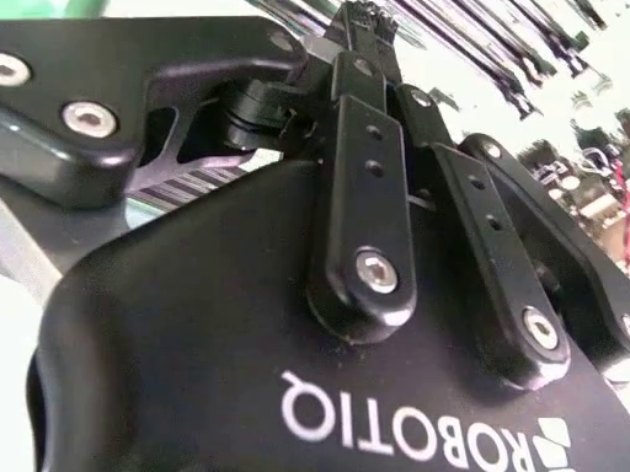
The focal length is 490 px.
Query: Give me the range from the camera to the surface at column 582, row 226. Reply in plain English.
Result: The depth is 0.20 m.
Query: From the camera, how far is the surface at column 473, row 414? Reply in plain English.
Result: I'd say 0.07 m.
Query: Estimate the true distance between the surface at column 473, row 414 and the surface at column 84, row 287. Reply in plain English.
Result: Best guess: 0.06 m.
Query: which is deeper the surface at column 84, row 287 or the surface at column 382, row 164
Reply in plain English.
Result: It's the surface at column 382, row 164.
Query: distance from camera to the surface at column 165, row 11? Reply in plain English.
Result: Looks like 0.14 m.
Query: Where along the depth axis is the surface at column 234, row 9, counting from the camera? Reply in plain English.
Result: Its depth is about 0.14 m.
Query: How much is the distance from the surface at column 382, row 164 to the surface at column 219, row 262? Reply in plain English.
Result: Around 0.04 m, point to point.
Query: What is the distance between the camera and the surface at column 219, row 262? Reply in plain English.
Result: Depth: 0.07 m.
